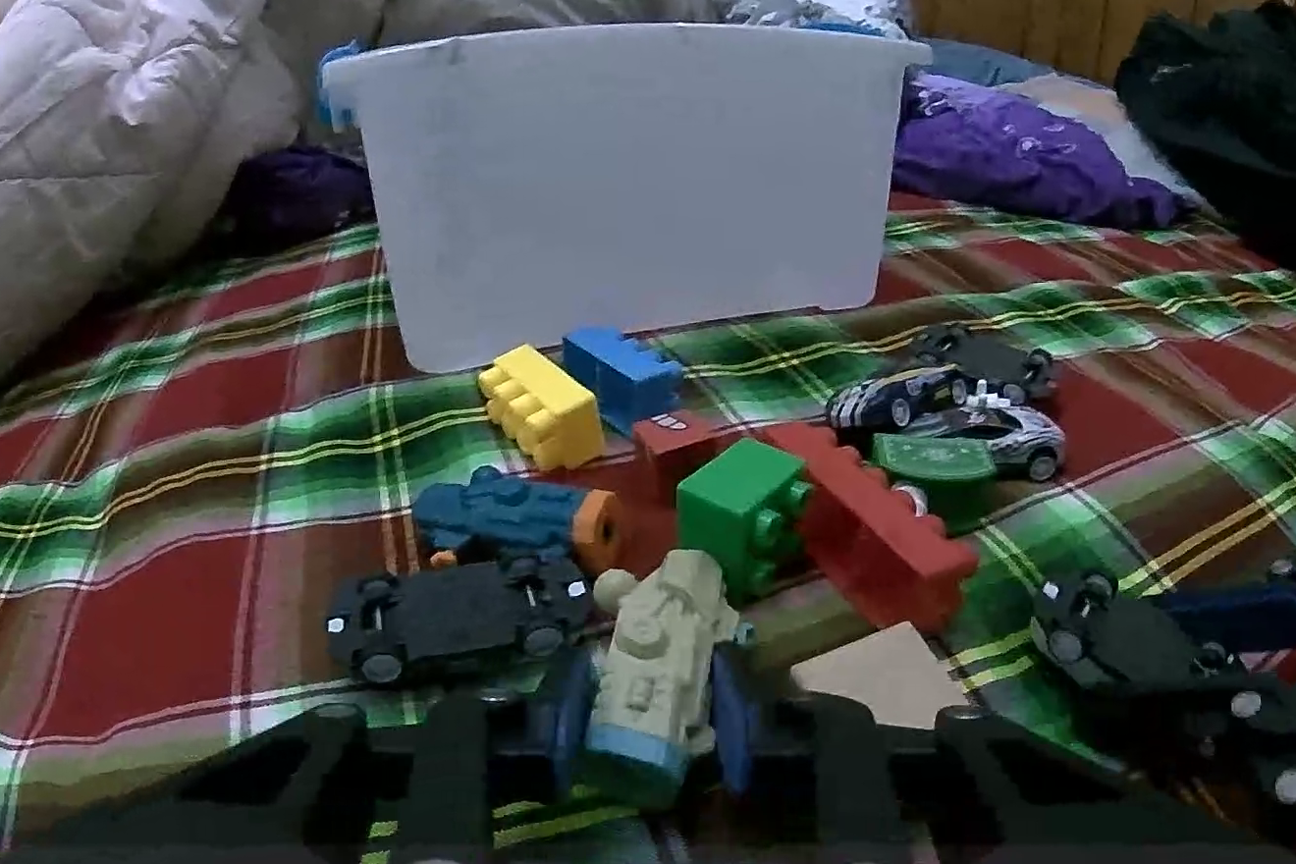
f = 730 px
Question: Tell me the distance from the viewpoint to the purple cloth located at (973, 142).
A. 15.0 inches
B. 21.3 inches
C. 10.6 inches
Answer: B. 21.3 inches

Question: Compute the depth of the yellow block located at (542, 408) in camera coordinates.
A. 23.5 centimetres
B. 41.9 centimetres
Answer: A. 23.5 centimetres

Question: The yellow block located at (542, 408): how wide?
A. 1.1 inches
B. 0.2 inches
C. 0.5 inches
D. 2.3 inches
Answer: A. 1.1 inches

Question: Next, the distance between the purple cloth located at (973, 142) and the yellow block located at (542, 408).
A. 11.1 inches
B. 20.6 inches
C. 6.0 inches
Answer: B. 20.6 inches

